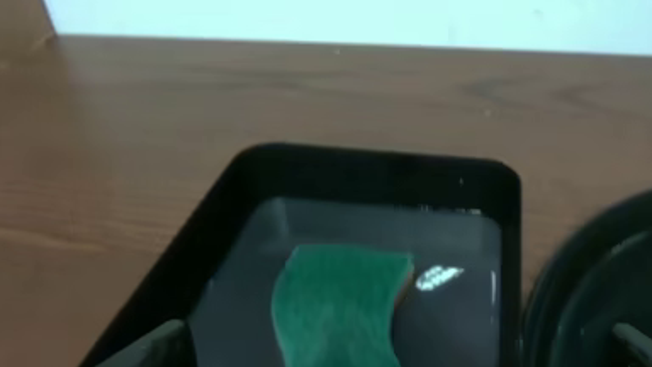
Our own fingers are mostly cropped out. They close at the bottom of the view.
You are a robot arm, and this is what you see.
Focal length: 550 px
<question>How far past the fingertips, in the pointing direction, is the small rectangular black tray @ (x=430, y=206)? Measure in inches. Spell it out.</question>
<answer>Ten inches</answer>
<question>State whether the small rectangular black tray appears left or right of the gripper.</question>
<answer>Right</answer>
